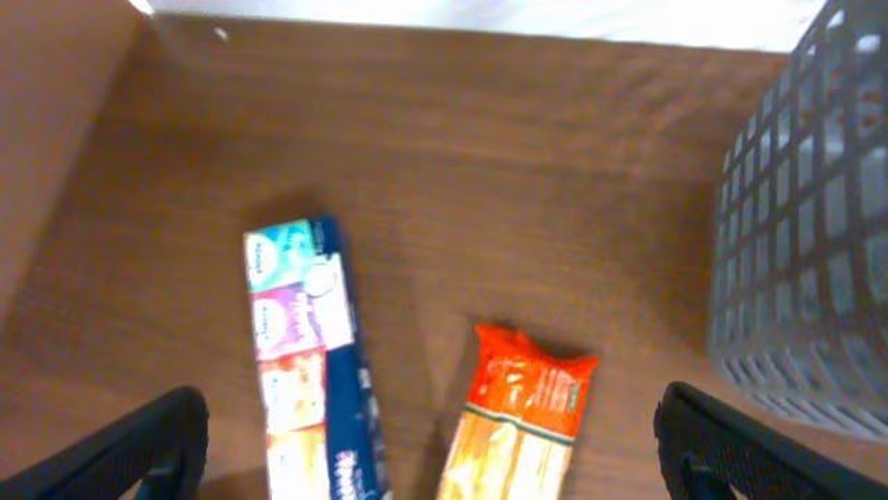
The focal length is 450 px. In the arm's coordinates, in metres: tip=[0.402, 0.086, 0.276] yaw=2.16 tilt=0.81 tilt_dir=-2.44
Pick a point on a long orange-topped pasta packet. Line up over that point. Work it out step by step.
Long orange-topped pasta packet: pixel (522, 415)
Spot straight below the gripper: (482, 413)
Offset right in the picture ≈ 0.029 m
Offset up in the picture ≈ -0.001 m
Picture right, in the arm's axes = (cos(yaw), sin(yaw)) = (cos(2.16), sin(2.16)) = (-0.556, 0.831)
Picture up, in the arm's axes = (-sin(yaw), cos(yaw)) = (-0.831, -0.556)
Move = offset right × picture right + offset up × picture up = 0.029 × (-0.556, 0.831) + (-0.001) × (-0.831, -0.556) = (-0.015, 0.025) m
Target = tip + move = (0.402, 0.086) + (-0.015, 0.025) = (0.387, 0.111) m
Length of the move = √((-0.015)² + 0.025²) = 0.029 m
Lined up to begin with (within 0.02 m)? 0.029 ≥ 0.02, so no
